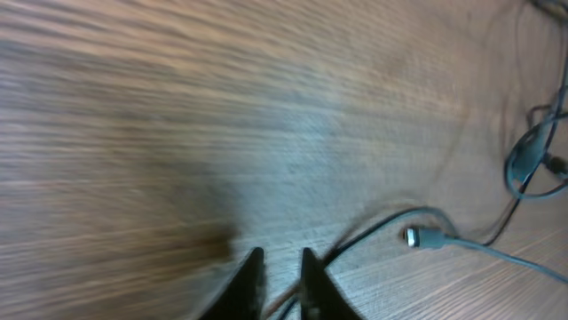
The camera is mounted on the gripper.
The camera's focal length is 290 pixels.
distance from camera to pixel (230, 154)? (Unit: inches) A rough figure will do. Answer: It's about 4 inches away.
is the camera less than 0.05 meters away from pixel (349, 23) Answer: nope
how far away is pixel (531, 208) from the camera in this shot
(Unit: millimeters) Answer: Around 305 millimeters.
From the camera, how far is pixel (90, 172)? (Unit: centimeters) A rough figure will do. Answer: That's 7 centimeters.
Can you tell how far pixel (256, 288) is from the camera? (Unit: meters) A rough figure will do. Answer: The depth is 0.07 meters.
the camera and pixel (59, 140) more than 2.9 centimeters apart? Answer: yep
